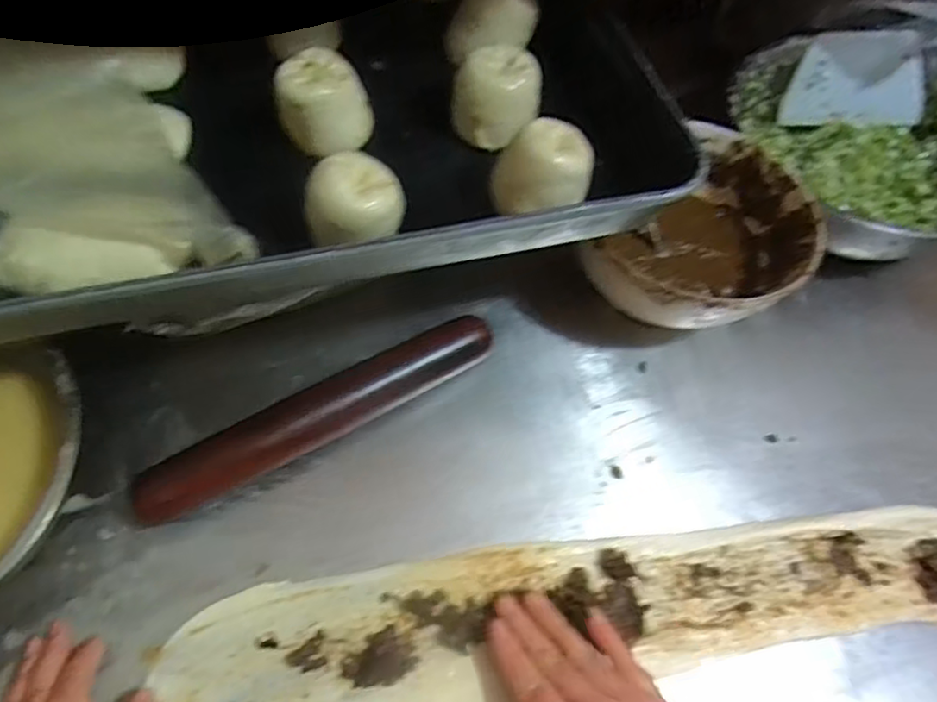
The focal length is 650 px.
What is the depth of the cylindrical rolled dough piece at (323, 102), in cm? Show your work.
Edge pixels: (323, 47), (323, 158)
Real span ≈ 7.5 cm
Span in the image = 158 - 47 = 111 px
Distance = focal length * real span / span in the image = 650 * 7.5 / 111 = 43.9 cm
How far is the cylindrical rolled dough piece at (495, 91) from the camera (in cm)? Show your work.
Edge pixels: (495, 44), (495, 151)
Real span ≈ 7.3 cm
Span in the image = 151 - 44 = 107 px
Distance = focal length * real span / span in the image = 650 * 7.3 / 107 = 44.3 cm
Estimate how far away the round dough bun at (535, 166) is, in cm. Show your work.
Edge pixels: (492, 167), (594, 167)
Real span ≈ 6.4 cm
Span in the image = 594 - 492 = 102 px
Distance = focal length * real span / span in the image = 650 * 6.4 / 102 = 40.8 cm
